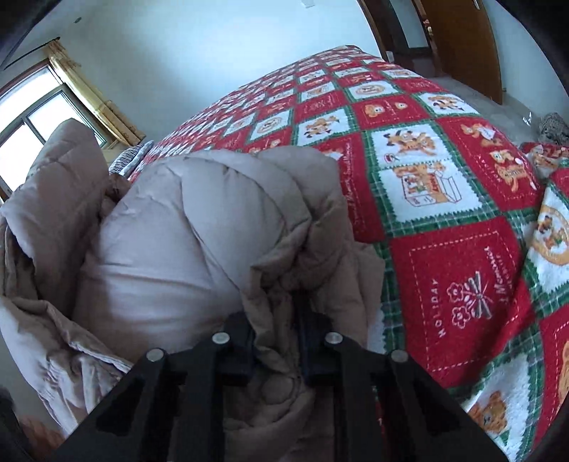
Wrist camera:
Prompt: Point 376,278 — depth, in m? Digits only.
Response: 0.113

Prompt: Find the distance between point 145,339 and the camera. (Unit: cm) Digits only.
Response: 9.8

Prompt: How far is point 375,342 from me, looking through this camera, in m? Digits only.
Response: 0.101

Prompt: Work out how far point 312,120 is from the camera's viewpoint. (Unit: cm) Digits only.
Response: 27.7

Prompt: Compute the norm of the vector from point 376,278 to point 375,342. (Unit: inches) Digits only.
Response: 1.4

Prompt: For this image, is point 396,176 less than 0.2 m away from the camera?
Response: Yep.

